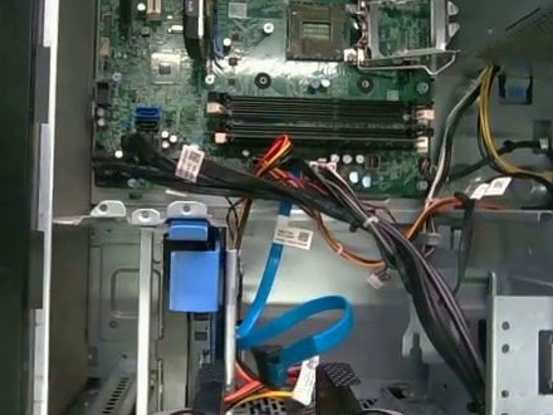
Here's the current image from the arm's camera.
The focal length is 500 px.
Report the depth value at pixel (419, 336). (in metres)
0.330

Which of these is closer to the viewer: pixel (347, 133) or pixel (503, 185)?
pixel (503, 185)

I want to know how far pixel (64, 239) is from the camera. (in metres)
0.296

